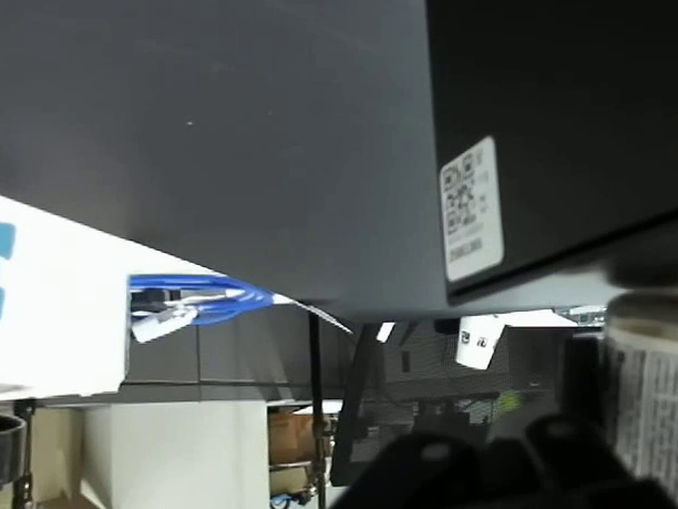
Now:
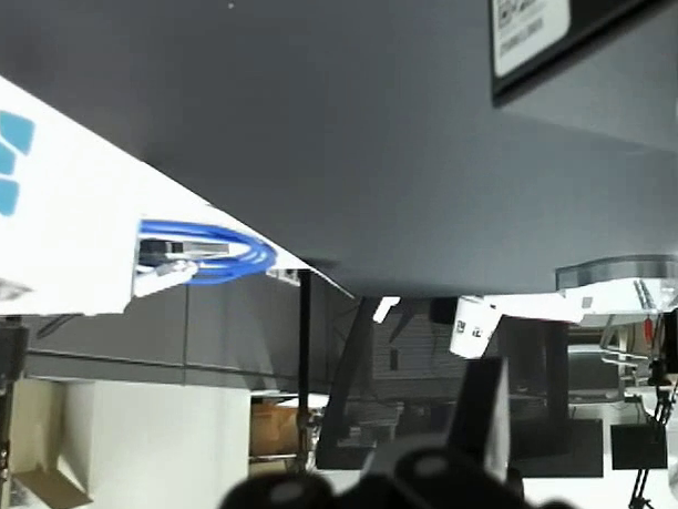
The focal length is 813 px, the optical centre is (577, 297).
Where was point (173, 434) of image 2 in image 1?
[192, 450]
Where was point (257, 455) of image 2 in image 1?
[277, 463]
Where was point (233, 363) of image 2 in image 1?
[247, 375]
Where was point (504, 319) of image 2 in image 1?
[508, 329]
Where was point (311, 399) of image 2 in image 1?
[325, 406]
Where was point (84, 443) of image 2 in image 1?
[106, 465]
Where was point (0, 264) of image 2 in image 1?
out of view
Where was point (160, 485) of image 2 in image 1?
[182, 501]
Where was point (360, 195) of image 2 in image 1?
[346, 251]
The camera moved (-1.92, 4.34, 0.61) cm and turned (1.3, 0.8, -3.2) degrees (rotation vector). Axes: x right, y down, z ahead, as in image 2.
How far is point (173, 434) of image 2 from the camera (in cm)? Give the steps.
Same point in image 1: (192, 450)
Lens distortion: small
With the camera's turn undone = (192, 450) rotated by (-1.3, -0.8, 3.2) degrees = (168, 448)
Shift in y = 448 - 434 = 14 px
Pixels from centre = 448 - 297 = 151 px
Depth = (focal length * move down - pixels from centre * move ahead) / shift = (813 * 4.34 - 151 * 0.61) / 14 = (3528.42 - 92.11) / 14 = 3436.31 / 14 = 245.5 cm
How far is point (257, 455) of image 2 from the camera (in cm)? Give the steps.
Same point in image 1: (277, 463)
Lens distortion: small
With the camera's turn undone = (277, 463) rotated by (-1.3, -0.8, 3.2) degrees = (253, 466)
Shift in y = 466 - 455 = 11 px
Pixels from centre = 466 - 297 = 169 px
Depth = (focal length * move down - pixels from centre * move ahead) / shift = (813 * 4.34 - 169 * 0.61) / 11 = (3528.42 - 103.09) / 11 = 3425.33 / 11 = 311.4 cm
